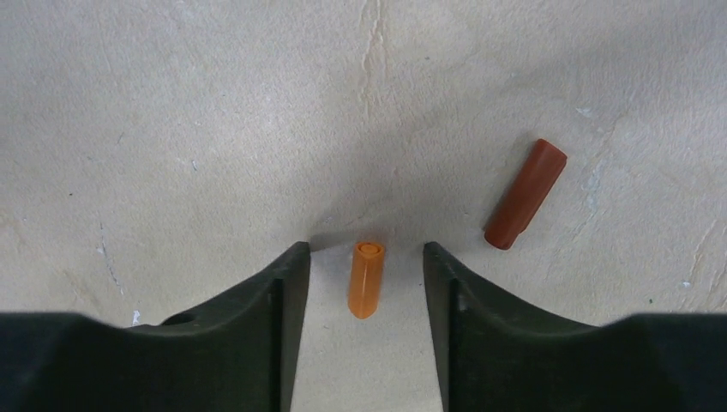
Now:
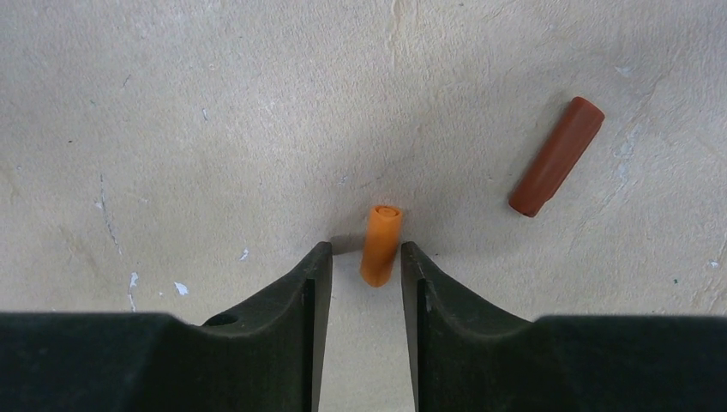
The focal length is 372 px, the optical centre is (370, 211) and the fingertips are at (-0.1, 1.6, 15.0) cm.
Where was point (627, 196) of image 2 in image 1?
[598, 224]
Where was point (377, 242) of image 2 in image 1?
[361, 277]
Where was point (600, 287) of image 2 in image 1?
[579, 309]
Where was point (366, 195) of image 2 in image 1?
[349, 233]
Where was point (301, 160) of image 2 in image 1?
[286, 204]
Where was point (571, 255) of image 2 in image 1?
[548, 280]
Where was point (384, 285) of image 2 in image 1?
[371, 315]
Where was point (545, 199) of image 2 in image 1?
[518, 232]
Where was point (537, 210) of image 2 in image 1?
[511, 243]
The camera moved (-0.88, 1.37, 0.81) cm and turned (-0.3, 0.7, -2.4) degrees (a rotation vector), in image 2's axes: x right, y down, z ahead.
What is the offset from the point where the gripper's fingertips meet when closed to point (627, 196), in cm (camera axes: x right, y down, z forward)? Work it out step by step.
Same point in image 1: (598, 224)
Lens distortion: small
Corrected for the turn = (598, 224) rotated by (0.3, -0.7, 2.4) degrees = (591, 231)
Disparity in x = 591 − 627 = -36 px
Pixels from centre = 591 − 370 = 221 px
Depth = (focal length × move right − pixels from centre × move ahead) ÷ disparity = (372 × (-0.88) − 221 × 0.81) ÷ (-36) = (-327.36 − 179.01) ÷ (-36) = -506.37 ÷ (-36) = 14.1 cm
Right of the camera ≈ 9.9 cm
Down from the camera ≈ -0.6 cm
Offset = (right, down, depth) − fingertips = (9.9, -0.6, 14.1) − (-0.1, 1.6, 15.0) = (10.0, -2.2, -0.9) cm
Between the fingers? no
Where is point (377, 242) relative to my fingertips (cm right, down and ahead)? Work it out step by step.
Same point in image 1: (361, 277)
Lens distortion: small
Corrected for the turn = (361, 277) rotated by (0.3, -0.7, 2.4) degrees = (354, 274)
Disparity in y = 274 − 242 = 32 px
Pixels from centre = 274 − 211 = 63 px
Depth = (focal length × move down − pixels from centre × move ahead) ÷ disparity = (372 × 1.37 − 63 × 0.81) ÷ 32 = (509.64 − 51.03) ÷ 32 = 458.61 ÷ 32 = 14.3 cm
Right of the camera = (x − centre x) × depth ÷ focal length = (377 − 370) × 14.3 ÷ 372 = 0.3 cm
Down from the camera = (y − centre y) × depth ÷ focal length = (242 − 211) × 14.3 ÷ 372 = 1.2 cm
Offset = (right, down, depth) − fingertips = (0.3, 1.2, 14.3) − (-0.1, 1.6, 15.0) = (0.4, -0.4, -0.7) cm
Between the fingers? yes
